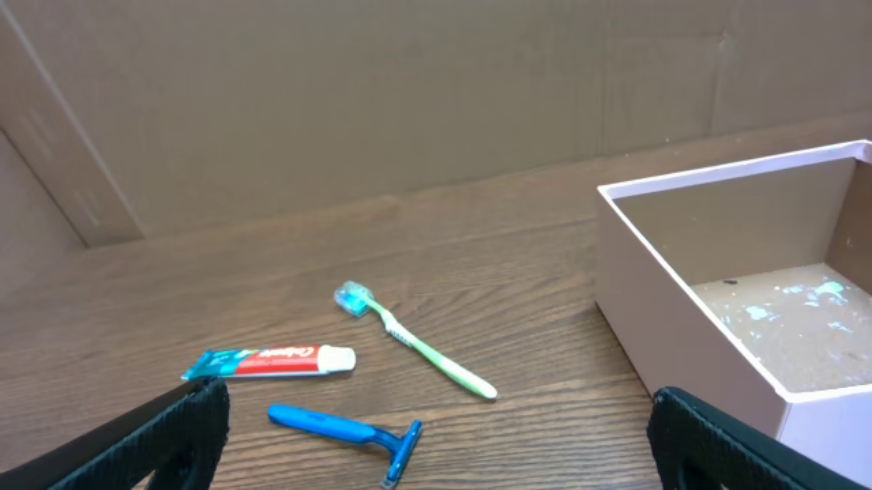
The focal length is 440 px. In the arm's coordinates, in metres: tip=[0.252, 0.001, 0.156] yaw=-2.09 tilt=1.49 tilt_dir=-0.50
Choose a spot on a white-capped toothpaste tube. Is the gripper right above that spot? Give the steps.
White-capped toothpaste tube: at (309, 360)
Spot straight below the gripper: below the image
Error right in the image ≈ -0.124 m
Error up in the image ≈ 0.180 m
Image right, in the arm's axes = (cos(yaw), sin(yaw)) = (cos(-2.09), sin(-2.09)) = (-0.496, -0.868)
Image up, in the arm's axes = (-sin(yaw), cos(yaw)) = (0.868, -0.496)
Move = error right * image right + error up * image up = -0.124 * (-0.496, -0.868) + 0.180 * (0.868, -0.496) = (0.218, 0.018) m
Target = tip + move = (0.252, 0.001) + (0.218, 0.018) = (0.470, 0.019) m
Distance to move = sqrt(0.218^2 + 0.018^2) = 0.219 m
Lined up (within 0.02 m)? 0.219 >= 0.02, so no
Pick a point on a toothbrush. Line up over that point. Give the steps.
Toothbrush: at (356, 298)
Spot straight below the gripper: below the image
Error right in the image ≈ -0.101 m
Error up in the image ≈ 0.258 m
Image right, in the arm's axes = (cos(yaw), sin(yaw)) = (cos(-2.09), sin(-2.09)) = (-0.496, -0.868)
Image up, in the arm's axes = (-sin(yaw), cos(yaw)) = (0.868, -0.496)
Move = error right * image right + error up * image up = -0.101 * (-0.496, -0.868) + 0.258 * (0.868, -0.496) = (0.274, -0.040) m
Target = tip + move = (0.252, 0.001) + (0.274, -0.040) = (0.526, -0.039) m
Distance to move = sqrt(0.274^2 + (-0.040)^2) = 0.277 m
Lined up before moving (within 0.02 m)? 0.277 >= 0.02, so no
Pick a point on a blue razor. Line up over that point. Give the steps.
Blue razor: at (337, 428)
Spot straight below the gripper: below the image
Error right in the image ≈ -0.090 m
Error up in the image ≈ 0.118 m
Image right, in the arm's axes = (cos(yaw), sin(yaw)) = (cos(-2.09), sin(-2.09)) = (-0.496, -0.868)
Image up, in the arm's axes = (-sin(yaw), cos(yaw)) = (0.868, -0.496)
Move = error right * image right + error up * image up = -0.090 * (-0.496, -0.868) + 0.118 * (0.868, -0.496) = (0.147, 0.020) m
Target = tip + move = (0.252, 0.001) + (0.147, 0.020) = (0.399, 0.021) m
Distance to move = sqrt(0.147^2 + 0.020^2) = 0.148 m
Lined up before moving (within 0.02 m)? 0.148 >= 0.02, so no
